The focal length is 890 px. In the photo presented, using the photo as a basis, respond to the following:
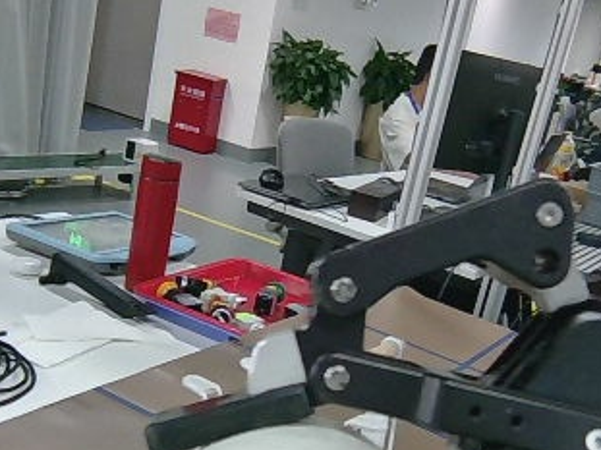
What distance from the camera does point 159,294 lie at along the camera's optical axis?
4.610 ft

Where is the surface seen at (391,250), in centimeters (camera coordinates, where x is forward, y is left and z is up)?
(19.7, -2.0, -0.6)

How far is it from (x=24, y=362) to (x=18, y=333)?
0.104 metres

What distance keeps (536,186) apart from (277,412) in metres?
0.076

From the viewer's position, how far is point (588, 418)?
0.189m

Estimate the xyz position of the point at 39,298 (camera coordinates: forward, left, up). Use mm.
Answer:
(1332, 388, -110)

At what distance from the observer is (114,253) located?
1.513 metres

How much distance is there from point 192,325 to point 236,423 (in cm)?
115.4

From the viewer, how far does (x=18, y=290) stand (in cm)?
134.1

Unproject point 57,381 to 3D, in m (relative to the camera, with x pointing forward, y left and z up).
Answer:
(1.088, 0.299, -0.192)

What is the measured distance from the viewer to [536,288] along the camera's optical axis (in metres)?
0.204

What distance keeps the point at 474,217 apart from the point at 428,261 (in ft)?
0.046

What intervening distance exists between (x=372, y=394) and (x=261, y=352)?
27 mm

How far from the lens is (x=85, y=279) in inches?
55.11

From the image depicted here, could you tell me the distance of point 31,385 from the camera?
1057 millimetres

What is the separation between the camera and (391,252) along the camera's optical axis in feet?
0.645

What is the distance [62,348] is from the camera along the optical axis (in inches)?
46.33

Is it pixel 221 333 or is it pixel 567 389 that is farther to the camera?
pixel 221 333

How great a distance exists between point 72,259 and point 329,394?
51.01 inches
